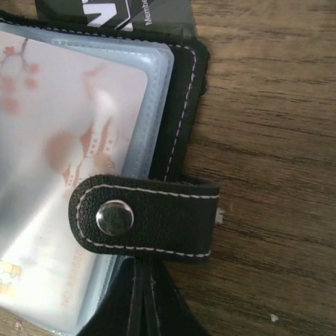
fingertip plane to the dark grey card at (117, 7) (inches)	1.7
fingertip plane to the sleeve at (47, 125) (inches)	0.7
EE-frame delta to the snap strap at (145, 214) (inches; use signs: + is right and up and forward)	+0.0, +1.1, -0.3
